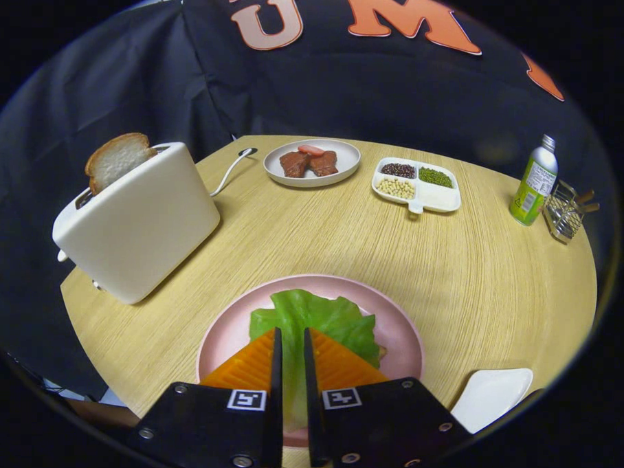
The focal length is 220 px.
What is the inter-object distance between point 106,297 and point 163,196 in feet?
0.850

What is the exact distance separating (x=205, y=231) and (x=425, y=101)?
2.113 ft

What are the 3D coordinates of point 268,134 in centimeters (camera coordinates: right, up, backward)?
(-18.3, 51.0, -90.0)

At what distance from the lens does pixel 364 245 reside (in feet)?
0.966

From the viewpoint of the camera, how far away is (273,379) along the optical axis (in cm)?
7.9

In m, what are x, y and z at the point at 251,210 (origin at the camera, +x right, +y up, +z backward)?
(-0.106, 0.048, -0.383)

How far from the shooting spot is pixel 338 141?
500 millimetres

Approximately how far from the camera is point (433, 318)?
8.00 inches

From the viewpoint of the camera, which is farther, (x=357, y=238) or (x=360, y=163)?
(x=360, y=163)

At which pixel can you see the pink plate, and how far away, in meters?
(405,340), 0.170 meters

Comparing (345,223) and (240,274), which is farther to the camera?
(345,223)

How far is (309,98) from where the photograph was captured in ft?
2.140

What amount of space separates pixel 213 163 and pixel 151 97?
0.600 meters

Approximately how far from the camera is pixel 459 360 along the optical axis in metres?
0.158

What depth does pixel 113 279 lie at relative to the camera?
194 mm

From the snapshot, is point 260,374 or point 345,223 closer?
point 260,374

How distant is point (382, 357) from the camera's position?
170 millimetres

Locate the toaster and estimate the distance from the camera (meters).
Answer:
(140,223), 0.211 meters

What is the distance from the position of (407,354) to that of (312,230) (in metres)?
0.228

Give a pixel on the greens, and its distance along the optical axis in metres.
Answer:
(319, 317), 0.165 metres
